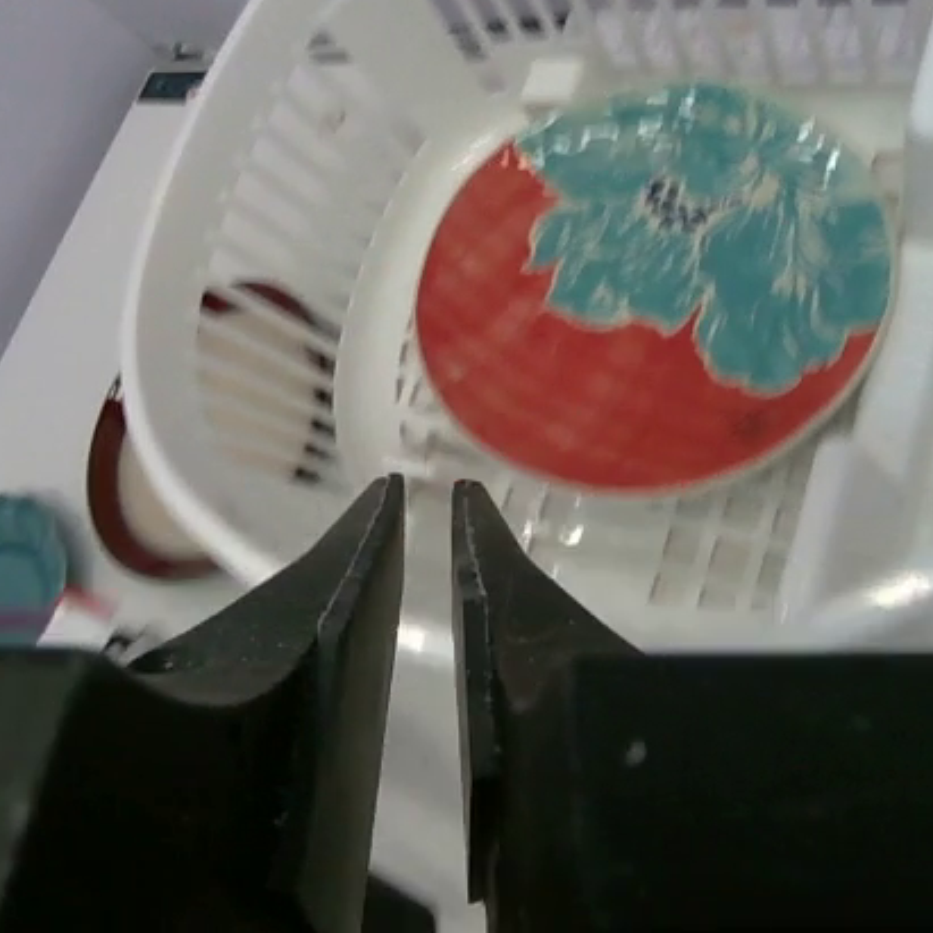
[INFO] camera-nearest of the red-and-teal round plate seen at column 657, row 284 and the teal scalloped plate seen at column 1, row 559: the red-and-teal round plate
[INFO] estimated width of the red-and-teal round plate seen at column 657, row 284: 214 mm
